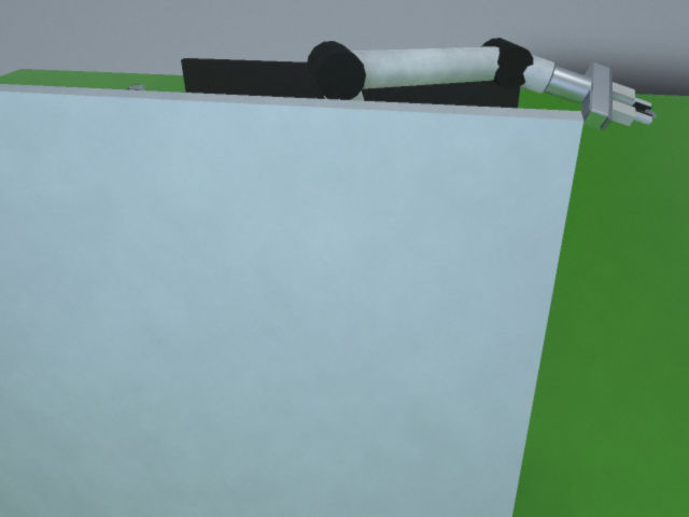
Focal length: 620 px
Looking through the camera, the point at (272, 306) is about 53.7 centimeters away.
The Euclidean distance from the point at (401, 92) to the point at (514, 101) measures 26.2 centimeters.
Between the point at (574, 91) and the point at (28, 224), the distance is 76.9 centimeters.
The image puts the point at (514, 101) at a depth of 141.8 centimeters.
